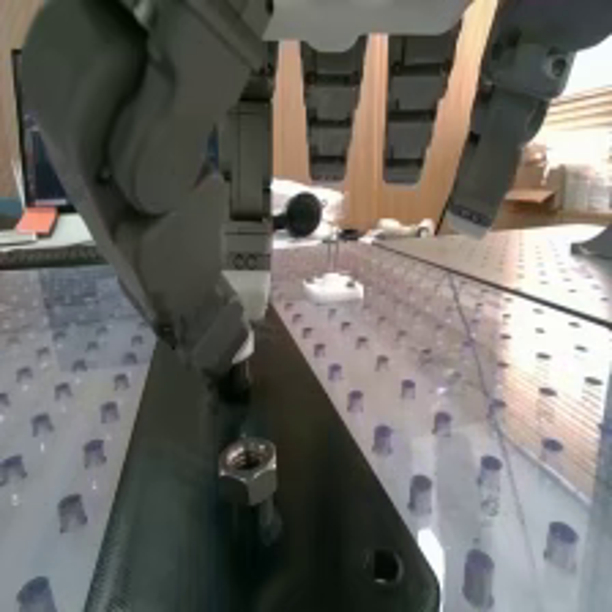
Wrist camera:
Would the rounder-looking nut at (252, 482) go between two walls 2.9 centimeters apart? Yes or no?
yes
